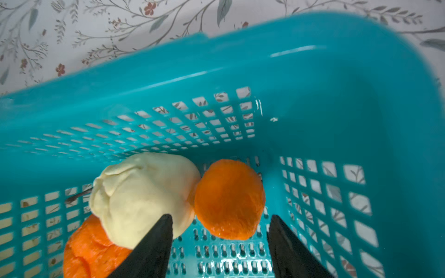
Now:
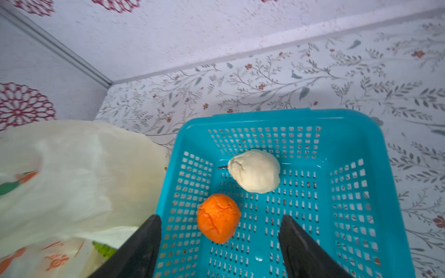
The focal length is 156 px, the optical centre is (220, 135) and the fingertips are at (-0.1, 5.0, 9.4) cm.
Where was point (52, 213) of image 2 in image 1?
out of view
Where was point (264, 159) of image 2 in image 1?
[155, 176]
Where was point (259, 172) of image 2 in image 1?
[148, 209]
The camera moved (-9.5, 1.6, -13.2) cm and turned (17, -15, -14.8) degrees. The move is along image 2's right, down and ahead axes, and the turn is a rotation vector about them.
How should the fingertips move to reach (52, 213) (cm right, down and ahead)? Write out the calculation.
Match in image 1: out of view, so can't triangulate
Depth by eye ~ 15.2 cm
Right of the camera ~ -16.5 cm
Down from the camera ~ 7.2 cm
Offset = (right, down, depth) - fingertips = (-16.5, 7.2, 15.2) - (-0.1, 5.0, 9.4) = (-16.4, 2.2, 5.8) cm
Between the fingers? no
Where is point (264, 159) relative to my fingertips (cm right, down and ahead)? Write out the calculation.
Match in image 1: (155, 176)
Lens distortion: small
Without the rotation = (155, 176) rotated by (-17, 15, 14.8) degrees = (180, 211)
Shift in x = 180 - 264 = -84 px
Pixels from centre = 180 - 220 = -40 px
Depth = (focal length * move right - pixels from centre * move ahead) / shift = (156 * (-9.5) - (-40) * (-13.2)) / (-84) = (-1482 - 528) / (-84) = -2010 / (-84) = 23.9 cm
Right of the camera ~ 6.7 cm
Down from the camera ~ 3.5 cm
Offset = (right, down, depth) - fingertips = (6.7, 3.5, 23.9) - (-0.1, 5.0, 9.4) = (6.8, -1.5, 14.5) cm
Between the fingers? no
